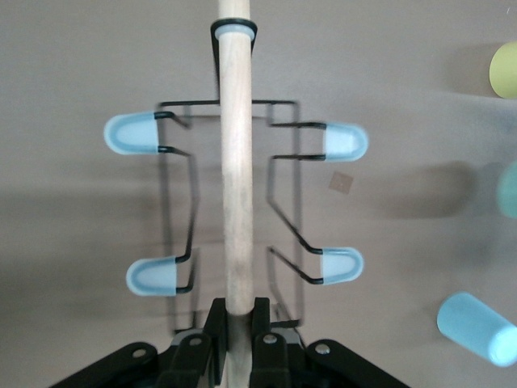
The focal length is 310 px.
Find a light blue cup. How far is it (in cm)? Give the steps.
Position in the image: (465, 321)
Edge pixels: (468, 349), (493, 310)
Size in pixels = √((493 − 468)² + (349 − 310)²) = 46 px
Actual size ≈ 6.1 cm
Depth = focal length × actual size / size in pixels = 310 × 6.1 / 46 = 41.1 cm
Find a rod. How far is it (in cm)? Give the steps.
Position in the image: (234, 44)
Edge pixels: (224, 210), (252, 209)
Size in pixels = √((252 − 224)² + (210 − 209)²) = 28 px
Actual size ≈ 1.2 cm
Depth = focal length × actual size / size in pixels = 310 × 1.2 / 28 = 13.3 cm
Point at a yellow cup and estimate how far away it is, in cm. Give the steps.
Position in the image: (503, 66)
Edge pixels: (503, 45), (503, 97)
Size in pixels = 97 − 45 = 52 px
Actual size ≈ 6.7 cm
Depth = focal length × actual size / size in pixels = 310 × 6.7 / 52 = 39.9 cm
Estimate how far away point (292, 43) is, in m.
0.358
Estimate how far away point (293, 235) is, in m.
0.396
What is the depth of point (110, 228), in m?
0.347
